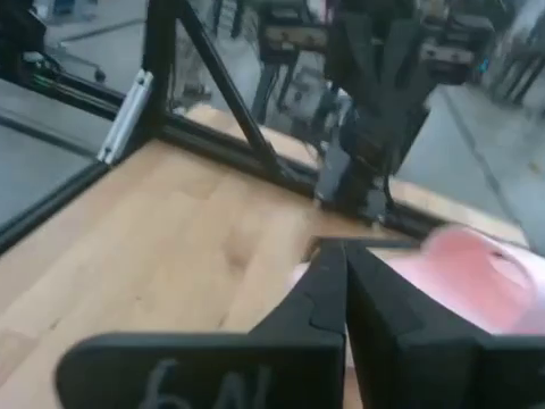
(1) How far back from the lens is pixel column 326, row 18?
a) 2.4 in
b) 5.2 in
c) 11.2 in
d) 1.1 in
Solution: c
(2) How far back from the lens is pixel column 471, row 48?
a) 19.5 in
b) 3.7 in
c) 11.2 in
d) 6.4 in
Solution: c
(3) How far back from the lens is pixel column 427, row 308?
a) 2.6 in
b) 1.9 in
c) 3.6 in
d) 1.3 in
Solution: a
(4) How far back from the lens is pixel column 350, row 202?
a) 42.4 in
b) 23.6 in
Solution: b
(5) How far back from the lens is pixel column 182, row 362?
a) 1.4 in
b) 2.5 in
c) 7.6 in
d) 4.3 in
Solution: a
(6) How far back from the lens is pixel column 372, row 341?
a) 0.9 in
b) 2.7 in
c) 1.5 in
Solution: b
